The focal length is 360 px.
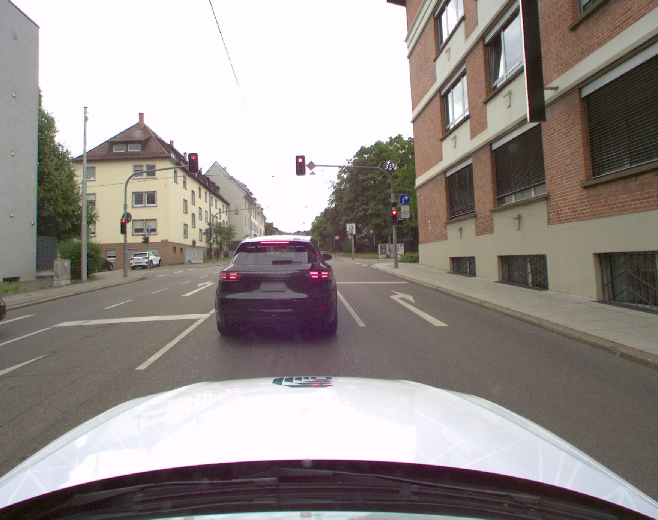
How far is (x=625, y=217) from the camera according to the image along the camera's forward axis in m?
7.69

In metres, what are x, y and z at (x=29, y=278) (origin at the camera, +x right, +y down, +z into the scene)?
(-14.35, 0.86, 16.20)

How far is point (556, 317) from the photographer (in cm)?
704

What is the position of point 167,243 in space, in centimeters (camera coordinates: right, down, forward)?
(-1680, -171, 3613)

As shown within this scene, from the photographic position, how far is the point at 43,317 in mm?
8251

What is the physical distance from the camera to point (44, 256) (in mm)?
17515

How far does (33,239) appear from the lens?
16.5 metres

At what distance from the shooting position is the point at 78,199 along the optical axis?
19.9 m

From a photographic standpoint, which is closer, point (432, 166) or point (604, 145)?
point (604, 145)

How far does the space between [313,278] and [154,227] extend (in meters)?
35.6

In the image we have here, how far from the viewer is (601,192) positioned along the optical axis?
825 cm

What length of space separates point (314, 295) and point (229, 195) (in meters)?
65.7

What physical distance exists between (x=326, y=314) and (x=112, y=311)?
6.08 meters

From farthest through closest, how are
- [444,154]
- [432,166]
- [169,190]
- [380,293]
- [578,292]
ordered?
[169,190]
[432,166]
[444,154]
[380,293]
[578,292]

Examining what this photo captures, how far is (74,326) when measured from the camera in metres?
7.00

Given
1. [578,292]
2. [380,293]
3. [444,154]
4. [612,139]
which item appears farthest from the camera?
[444,154]

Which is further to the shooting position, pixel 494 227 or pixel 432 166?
pixel 432 166

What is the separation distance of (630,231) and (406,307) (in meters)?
4.52

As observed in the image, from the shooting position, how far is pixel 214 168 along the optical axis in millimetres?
66852

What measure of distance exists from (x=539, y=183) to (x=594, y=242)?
2582 mm

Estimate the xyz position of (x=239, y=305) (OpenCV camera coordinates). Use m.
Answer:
(-1.36, 0.66, 5.37)

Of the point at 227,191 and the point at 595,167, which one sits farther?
the point at 227,191

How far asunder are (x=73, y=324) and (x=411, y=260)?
1881 centimetres
